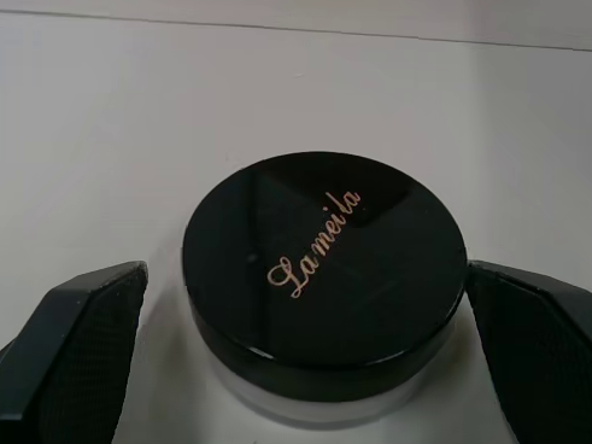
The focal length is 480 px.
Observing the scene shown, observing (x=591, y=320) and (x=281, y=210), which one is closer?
(x=591, y=320)

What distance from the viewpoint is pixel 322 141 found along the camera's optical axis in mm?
153

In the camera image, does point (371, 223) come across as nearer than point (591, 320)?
No

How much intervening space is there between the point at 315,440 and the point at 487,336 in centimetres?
3.8

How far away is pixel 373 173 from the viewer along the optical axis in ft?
0.32

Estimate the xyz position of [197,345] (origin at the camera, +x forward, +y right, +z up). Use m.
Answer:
(0.102, -0.022, -0.027)

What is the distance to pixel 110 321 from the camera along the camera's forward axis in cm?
7.7

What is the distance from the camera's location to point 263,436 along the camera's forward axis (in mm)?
91

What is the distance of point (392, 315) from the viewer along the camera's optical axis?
0.08 metres

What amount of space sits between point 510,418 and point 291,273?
0.05 m

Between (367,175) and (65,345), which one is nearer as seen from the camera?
(65,345)

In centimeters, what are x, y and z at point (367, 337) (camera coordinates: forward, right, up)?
(7.5, 1.1, -1.8)

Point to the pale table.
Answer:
(24, 133)

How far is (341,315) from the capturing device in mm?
77

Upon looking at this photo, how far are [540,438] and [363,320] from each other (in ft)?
0.11

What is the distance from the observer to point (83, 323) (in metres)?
0.07

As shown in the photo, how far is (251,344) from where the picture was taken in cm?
7.3

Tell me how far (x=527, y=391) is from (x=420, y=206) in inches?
1.44

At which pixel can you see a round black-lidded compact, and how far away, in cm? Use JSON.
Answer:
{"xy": [323, 266], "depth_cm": 8.3}
